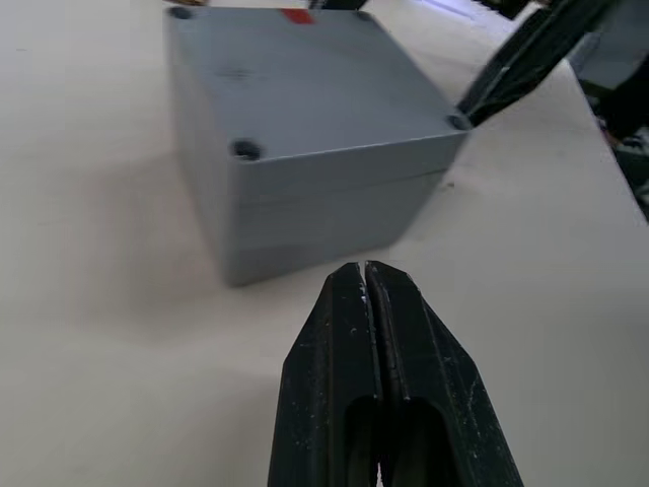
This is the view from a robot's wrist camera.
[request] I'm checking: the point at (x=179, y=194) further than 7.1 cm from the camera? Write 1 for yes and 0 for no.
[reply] 1
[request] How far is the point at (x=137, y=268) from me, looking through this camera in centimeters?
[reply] Approximately 12.7 cm
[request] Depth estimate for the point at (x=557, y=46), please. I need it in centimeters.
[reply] Approximately 13.1 cm
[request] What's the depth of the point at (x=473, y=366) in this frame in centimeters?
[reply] Approximately 6.3 cm
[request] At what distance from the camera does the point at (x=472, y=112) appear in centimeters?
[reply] Approximately 14.2 cm
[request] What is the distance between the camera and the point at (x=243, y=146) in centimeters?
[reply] Approximately 9.5 cm
